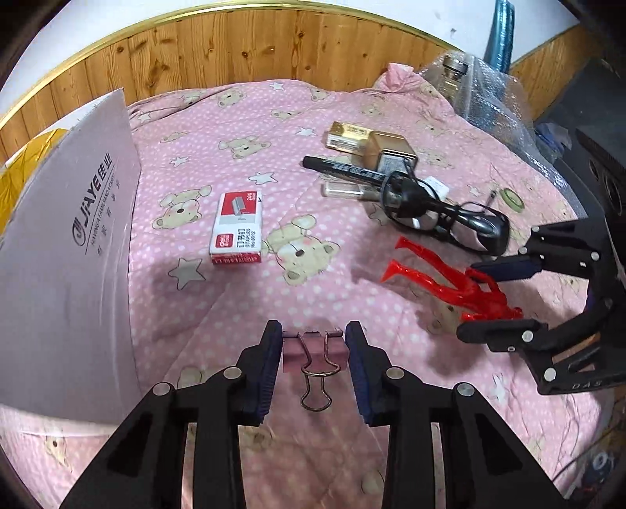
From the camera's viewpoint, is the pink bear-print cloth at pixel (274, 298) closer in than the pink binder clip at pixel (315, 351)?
no
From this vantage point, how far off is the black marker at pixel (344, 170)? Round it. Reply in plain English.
The black marker at pixel (344, 170) lies at roughly 0.24 meters from the camera.
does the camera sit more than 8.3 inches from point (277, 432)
no
